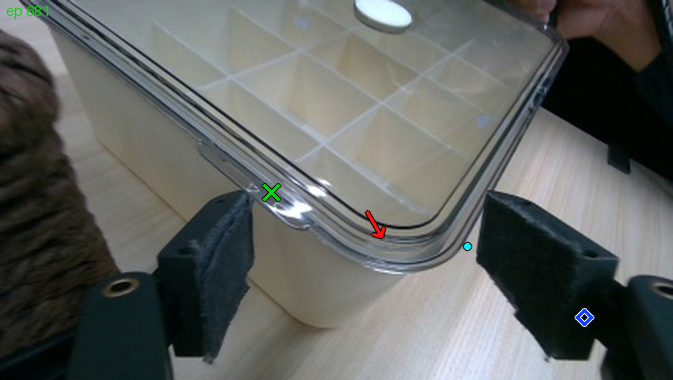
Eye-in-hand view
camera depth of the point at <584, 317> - 0.069 metres
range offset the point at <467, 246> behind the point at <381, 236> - 0.111 metres
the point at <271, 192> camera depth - 0.091 metres
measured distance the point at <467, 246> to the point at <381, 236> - 0.132 metres
